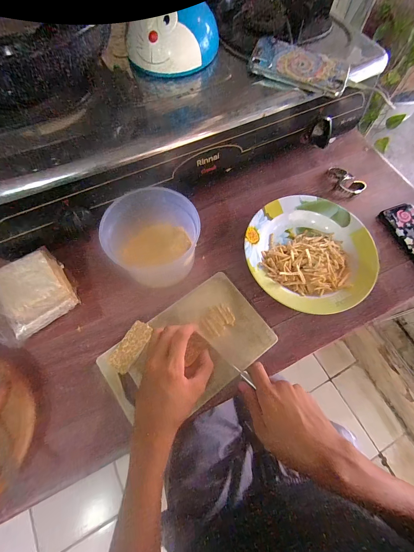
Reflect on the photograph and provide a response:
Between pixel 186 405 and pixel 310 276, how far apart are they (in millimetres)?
278

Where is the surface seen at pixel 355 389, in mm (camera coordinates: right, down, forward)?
(648, 498, 1112)

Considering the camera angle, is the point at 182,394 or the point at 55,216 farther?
the point at 55,216

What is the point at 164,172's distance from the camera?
0.40 m

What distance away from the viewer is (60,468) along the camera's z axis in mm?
340

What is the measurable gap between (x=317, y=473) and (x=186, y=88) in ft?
1.77

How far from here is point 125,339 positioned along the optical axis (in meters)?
0.40

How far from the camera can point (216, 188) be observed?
443mm

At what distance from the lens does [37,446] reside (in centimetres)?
33.9

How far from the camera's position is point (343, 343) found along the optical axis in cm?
114.0

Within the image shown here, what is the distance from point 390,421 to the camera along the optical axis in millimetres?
1064

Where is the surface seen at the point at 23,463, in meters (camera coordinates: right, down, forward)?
(-0.236, 0.241, 0.327)

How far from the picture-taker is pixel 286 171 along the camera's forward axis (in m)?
0.50

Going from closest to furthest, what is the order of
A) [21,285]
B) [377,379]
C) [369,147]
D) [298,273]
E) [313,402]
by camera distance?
[313,402]
[21,285]
[298,273]
[369,147]
[377,379]

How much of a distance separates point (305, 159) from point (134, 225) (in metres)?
0.36

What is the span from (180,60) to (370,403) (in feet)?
4.43

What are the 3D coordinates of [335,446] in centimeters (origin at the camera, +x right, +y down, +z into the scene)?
(14.4, 19.2, 28.6)

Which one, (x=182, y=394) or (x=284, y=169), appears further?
(x=284, y=169)

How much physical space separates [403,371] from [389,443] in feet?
1.23

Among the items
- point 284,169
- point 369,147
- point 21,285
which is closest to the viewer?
point 21,285

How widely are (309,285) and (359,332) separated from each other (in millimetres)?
807

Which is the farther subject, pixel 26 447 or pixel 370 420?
pixel 370 420

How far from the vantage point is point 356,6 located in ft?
2.09
